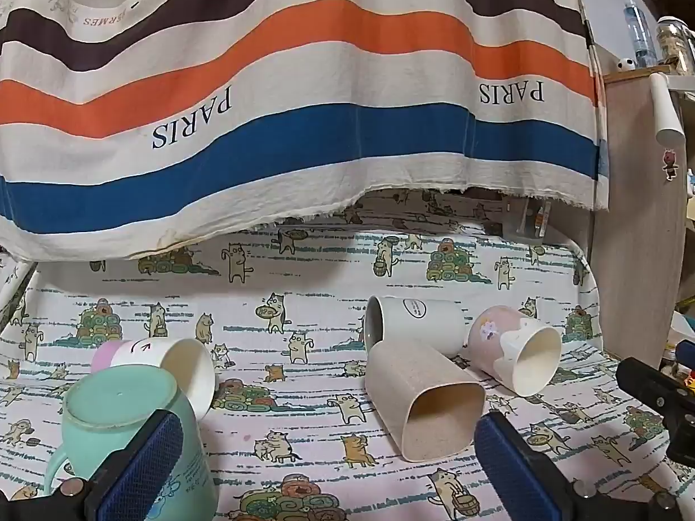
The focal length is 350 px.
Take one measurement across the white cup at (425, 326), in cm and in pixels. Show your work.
Real size ~ 13.1 cm
Edges: (364, 322), (465, 330)
Size in pixels = sqrt((465 - 364)**2 + (330 - 322)**2) = 101 px
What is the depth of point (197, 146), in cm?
33.7
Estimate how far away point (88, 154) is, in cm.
32.8
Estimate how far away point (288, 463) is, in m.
0.24
